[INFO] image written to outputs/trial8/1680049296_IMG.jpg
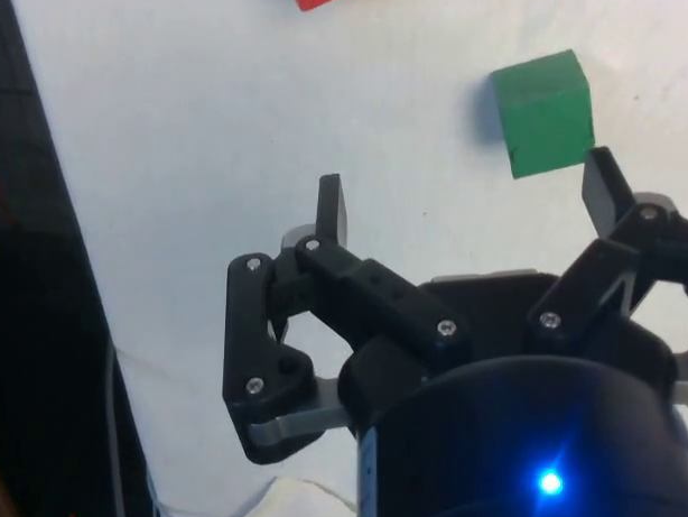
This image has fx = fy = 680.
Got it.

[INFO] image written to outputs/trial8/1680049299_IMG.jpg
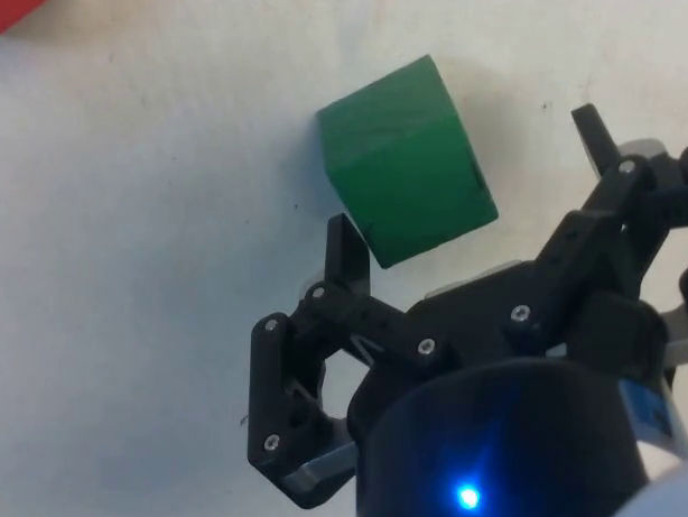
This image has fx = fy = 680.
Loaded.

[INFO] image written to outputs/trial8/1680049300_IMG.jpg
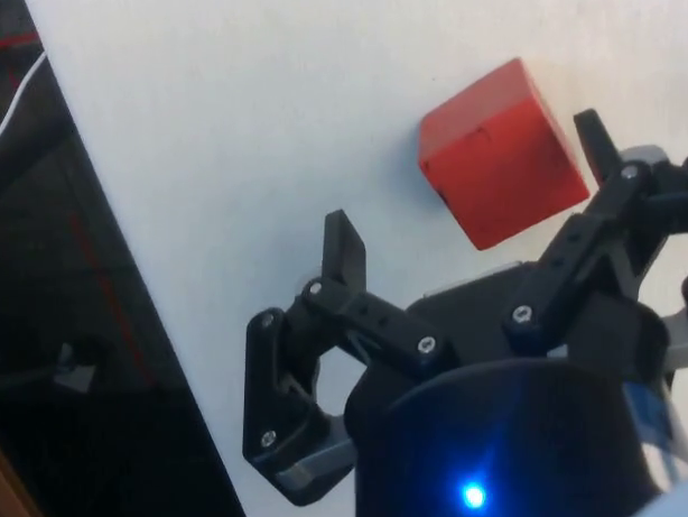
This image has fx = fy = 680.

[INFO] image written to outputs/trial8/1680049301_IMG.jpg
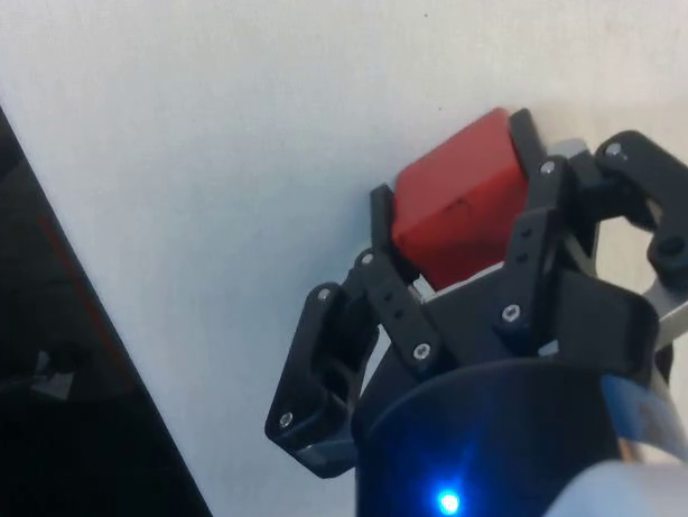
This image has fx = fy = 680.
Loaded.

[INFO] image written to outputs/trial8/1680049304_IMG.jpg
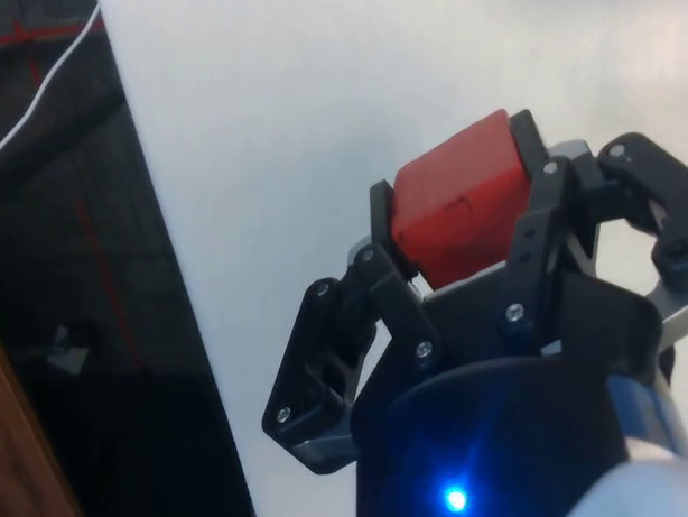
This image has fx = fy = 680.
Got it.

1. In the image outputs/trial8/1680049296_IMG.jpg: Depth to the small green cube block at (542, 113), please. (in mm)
391
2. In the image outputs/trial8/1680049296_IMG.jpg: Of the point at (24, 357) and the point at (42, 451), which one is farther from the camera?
point at (24, 357)
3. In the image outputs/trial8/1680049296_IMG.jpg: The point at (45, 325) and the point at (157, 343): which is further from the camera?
point at (45, 325)
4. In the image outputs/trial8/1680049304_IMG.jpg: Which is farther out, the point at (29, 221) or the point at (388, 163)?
point at (29, 221)
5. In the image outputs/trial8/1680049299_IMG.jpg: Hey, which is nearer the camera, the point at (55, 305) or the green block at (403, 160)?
green block at (403, 160)
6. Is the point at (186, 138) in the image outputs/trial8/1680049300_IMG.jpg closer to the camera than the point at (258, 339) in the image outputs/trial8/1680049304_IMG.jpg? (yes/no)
yes
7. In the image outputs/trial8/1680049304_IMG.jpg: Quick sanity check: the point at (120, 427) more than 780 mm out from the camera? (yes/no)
yes
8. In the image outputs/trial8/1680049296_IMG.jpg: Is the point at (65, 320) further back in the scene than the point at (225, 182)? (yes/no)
yes
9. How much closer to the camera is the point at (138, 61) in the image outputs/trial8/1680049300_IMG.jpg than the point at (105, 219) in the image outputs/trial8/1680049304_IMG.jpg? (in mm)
1090
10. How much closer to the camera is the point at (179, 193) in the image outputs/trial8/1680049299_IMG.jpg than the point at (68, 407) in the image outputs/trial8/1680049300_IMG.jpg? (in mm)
1301
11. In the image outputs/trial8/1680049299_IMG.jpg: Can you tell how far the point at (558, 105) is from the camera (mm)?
282
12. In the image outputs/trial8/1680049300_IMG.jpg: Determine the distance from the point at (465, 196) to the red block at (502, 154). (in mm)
22
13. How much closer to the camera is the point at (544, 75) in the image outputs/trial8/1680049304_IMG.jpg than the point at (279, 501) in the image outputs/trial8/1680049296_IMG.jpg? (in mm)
363
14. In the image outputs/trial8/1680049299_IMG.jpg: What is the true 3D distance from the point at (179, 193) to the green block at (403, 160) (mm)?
106
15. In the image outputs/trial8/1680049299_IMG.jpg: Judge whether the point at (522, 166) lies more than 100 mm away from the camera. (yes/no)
yes
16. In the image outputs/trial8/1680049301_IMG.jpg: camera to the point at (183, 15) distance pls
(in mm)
247
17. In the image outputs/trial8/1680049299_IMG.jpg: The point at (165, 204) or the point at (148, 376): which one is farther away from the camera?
point at (148, 376)
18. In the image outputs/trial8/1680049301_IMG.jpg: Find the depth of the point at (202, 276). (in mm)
312
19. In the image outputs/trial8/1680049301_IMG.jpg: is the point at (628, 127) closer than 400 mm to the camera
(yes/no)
yes
